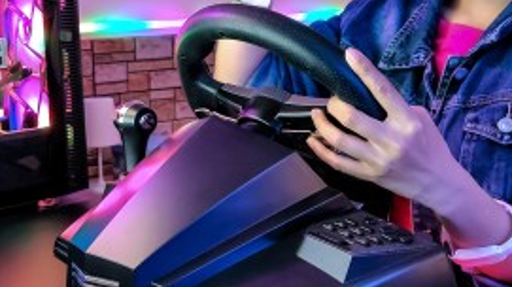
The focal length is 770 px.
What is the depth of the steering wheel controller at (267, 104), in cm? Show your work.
Endpoints: (175, 53), (385, 114)
Physical size ≈ 19.3 cm
Size in the image = √((385 − 175)² + (114 − 53)²) = 219 px
Distance from the camera = focal length × physical size ÷ size in the image = 770 × 19.3 ÷ 219 = 67.9 cm
